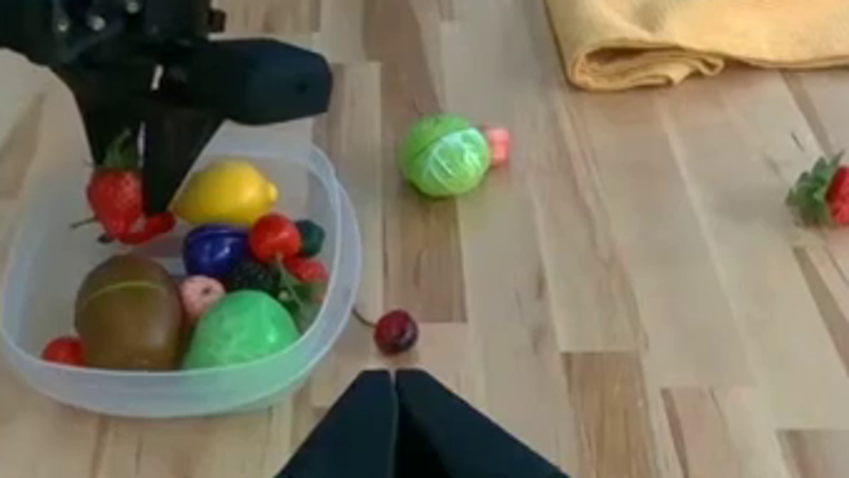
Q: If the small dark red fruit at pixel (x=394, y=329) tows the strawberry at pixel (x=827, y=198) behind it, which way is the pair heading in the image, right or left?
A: Left.
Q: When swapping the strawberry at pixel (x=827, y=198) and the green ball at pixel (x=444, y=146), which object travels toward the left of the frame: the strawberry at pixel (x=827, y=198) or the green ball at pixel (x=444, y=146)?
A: The strawberry.
